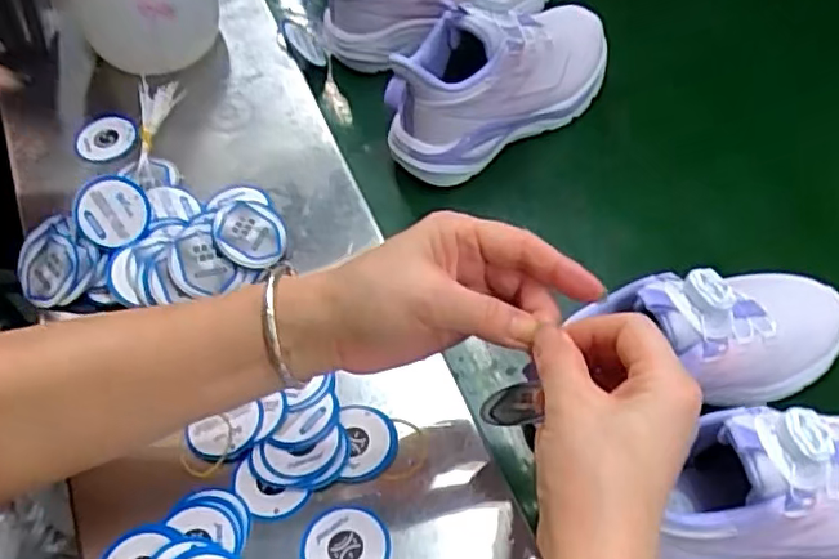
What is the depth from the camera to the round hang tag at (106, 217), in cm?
50.3
